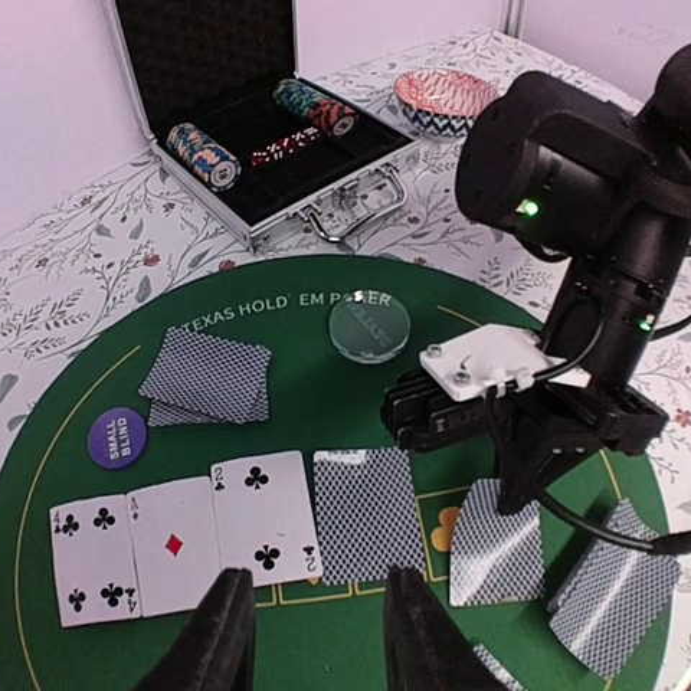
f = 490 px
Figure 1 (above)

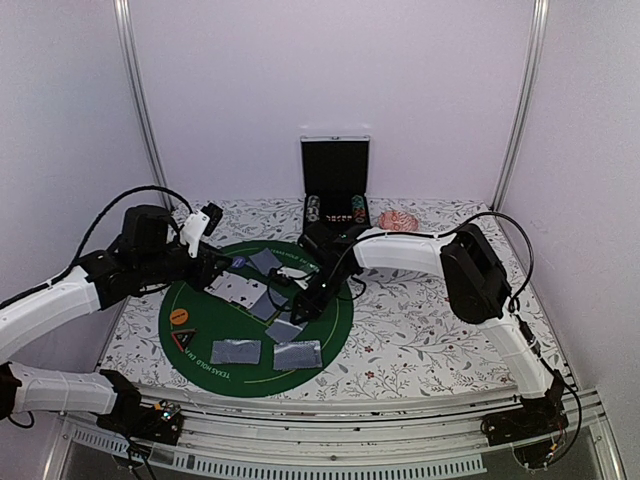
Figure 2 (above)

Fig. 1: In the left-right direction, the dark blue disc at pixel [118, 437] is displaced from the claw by 14.3 cm left.
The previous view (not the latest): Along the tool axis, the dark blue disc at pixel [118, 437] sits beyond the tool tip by 20.0 cm.
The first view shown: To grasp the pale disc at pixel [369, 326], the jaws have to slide right.
